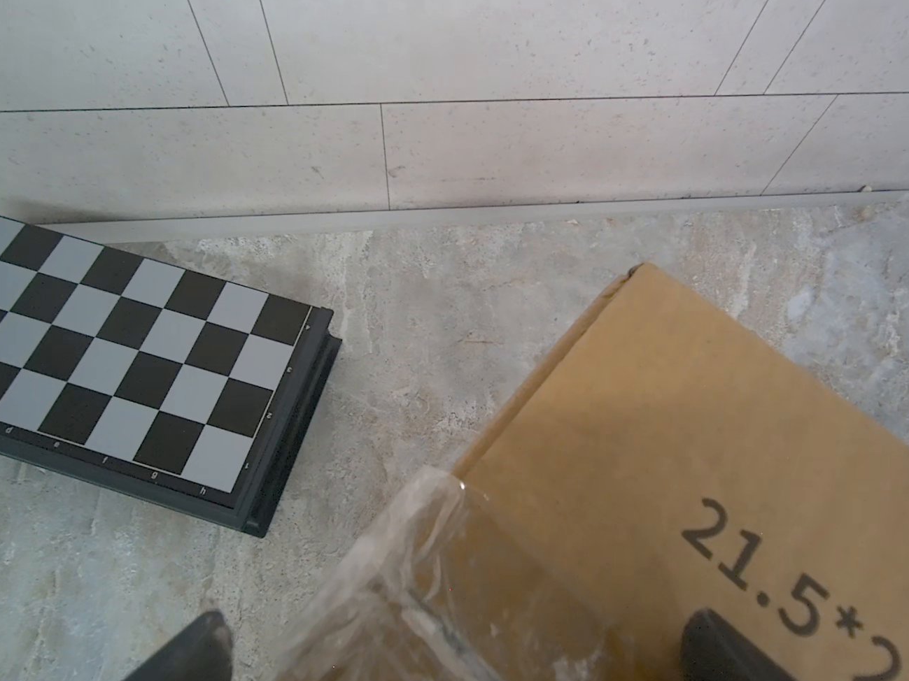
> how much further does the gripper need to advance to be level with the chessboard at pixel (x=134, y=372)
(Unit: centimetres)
17.5
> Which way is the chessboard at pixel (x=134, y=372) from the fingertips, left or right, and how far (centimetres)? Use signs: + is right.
-17.7
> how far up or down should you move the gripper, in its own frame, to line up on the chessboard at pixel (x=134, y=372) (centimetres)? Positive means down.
3.2
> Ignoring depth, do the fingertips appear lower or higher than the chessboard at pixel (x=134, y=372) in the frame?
lower
